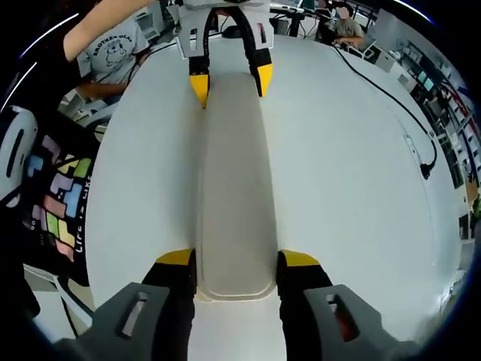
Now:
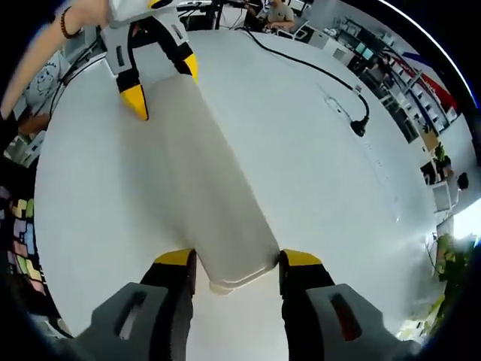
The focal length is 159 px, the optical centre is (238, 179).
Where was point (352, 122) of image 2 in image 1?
[421, 165]
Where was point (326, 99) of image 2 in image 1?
[405, 137]
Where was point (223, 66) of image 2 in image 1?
[328, 83]
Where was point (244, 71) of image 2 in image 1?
[347, 94]
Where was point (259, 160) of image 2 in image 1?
[367, 187]
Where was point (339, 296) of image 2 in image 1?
on the gripper
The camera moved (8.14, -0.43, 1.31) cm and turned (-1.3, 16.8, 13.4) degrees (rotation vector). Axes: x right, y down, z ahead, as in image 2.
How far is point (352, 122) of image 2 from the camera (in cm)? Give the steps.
In image 1: (421, 165)
Lens distortion: too large to triangulate
Depth by eye ≈ 25.0 cm
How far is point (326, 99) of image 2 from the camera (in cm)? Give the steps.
In image 1: (405, 137)
Lens distortion: too large to triangulate
Depth by eye ≈ 26.9 cm
